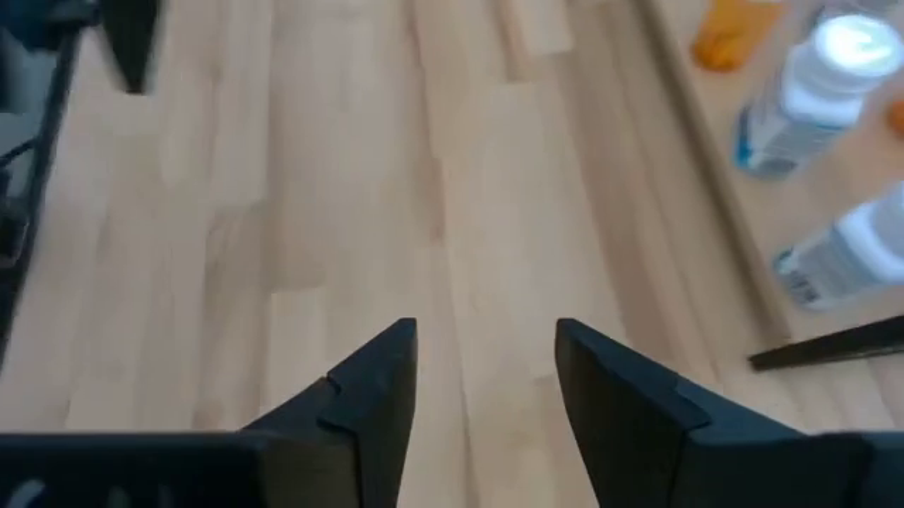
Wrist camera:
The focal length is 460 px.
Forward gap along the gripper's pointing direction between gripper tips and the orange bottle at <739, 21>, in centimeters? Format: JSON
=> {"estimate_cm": 22.4}
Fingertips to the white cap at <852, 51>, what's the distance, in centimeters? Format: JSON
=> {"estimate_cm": 24.3}
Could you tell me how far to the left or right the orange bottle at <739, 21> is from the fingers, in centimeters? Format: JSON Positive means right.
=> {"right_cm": 17.2}
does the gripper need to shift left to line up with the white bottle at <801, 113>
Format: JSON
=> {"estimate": false}
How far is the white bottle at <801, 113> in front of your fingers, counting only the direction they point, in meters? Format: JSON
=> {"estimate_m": 0.154}
